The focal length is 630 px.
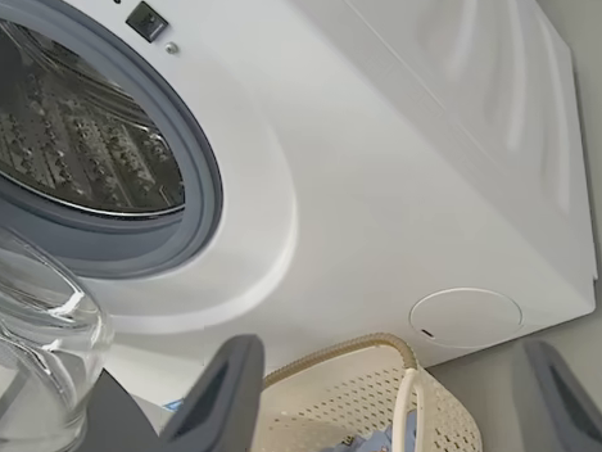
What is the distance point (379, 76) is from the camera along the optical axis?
0.430 meters

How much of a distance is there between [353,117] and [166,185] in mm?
296

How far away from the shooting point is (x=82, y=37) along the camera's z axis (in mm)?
453

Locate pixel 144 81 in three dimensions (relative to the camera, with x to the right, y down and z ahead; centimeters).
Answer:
(-11.1, -10.4, 47.3)

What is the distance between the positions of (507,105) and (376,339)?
0.251m

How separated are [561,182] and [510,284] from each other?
0.433 ft

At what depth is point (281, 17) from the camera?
0.395 metres

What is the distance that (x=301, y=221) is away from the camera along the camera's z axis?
0.533 m

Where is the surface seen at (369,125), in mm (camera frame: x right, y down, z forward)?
(48, -70, 441)

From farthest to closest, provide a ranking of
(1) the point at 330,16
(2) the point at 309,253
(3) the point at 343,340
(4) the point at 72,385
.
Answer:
(3) the point at 343,340 → (2) the point at 309,253 → (4) the point at 72,385 → (1) the point at 330,16

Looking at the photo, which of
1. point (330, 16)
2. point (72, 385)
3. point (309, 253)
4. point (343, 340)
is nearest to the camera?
point (330, 16)

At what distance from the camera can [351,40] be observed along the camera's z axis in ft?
1.385

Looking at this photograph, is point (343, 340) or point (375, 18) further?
point (343, 340)

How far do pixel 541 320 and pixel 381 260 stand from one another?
167mm

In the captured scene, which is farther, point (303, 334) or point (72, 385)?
point (303, 334)

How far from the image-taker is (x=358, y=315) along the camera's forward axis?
62.4 cm

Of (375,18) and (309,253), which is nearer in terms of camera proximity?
(375,18)

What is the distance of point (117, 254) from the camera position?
0.668m

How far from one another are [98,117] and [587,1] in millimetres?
698

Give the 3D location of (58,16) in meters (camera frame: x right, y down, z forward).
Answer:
(-0.161, -0.140, 0.446)

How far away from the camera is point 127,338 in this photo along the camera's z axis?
0.739m

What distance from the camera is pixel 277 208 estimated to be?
0.545 metres

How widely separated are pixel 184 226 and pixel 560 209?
0.351m
